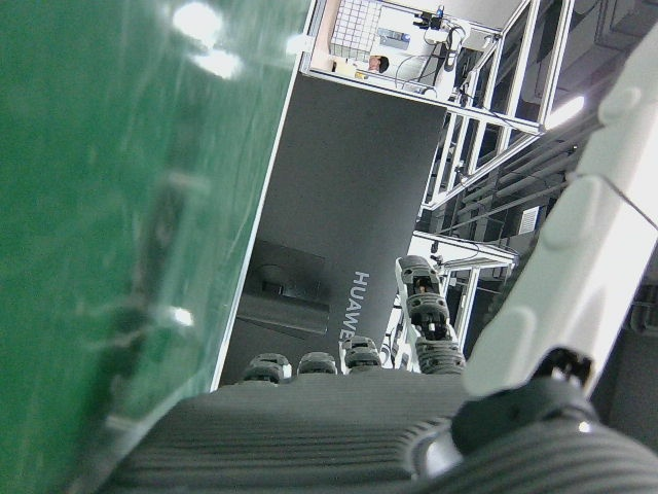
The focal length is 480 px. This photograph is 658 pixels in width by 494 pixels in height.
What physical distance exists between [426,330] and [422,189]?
40.0cm

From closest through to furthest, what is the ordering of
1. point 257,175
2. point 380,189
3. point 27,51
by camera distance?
point 27,51, point 257,175, point 380,189

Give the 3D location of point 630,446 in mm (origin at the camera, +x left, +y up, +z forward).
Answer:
(-40, -26, 63)

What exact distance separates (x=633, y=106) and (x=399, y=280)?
0.467ft

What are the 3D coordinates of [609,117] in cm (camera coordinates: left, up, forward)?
(-4.8, 2.3, 8.1)

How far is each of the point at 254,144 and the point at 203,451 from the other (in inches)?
5.19

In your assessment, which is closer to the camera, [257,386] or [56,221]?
[56,221]

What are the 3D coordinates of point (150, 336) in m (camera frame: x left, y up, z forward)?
(0.042, -0.020, 0.111)

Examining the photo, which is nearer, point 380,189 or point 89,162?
point 89,162

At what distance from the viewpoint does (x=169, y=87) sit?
8.3 cm

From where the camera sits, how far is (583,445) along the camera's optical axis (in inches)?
2.40

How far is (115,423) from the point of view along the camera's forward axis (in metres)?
0.100

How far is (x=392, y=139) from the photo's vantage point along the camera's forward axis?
0.556m

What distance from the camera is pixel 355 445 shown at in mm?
78

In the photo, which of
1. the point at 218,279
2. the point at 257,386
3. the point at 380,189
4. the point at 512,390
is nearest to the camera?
the point at 512,390

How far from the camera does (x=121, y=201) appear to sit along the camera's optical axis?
0.076 m

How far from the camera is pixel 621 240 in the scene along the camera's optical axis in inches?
2.88

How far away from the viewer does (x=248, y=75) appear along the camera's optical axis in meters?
0.143

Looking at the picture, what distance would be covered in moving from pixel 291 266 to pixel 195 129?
0.517m

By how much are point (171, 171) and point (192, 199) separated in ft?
0.070

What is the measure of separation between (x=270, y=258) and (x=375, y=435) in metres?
0.549

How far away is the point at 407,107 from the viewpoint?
54.5cm

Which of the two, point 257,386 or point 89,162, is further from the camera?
point 257,386
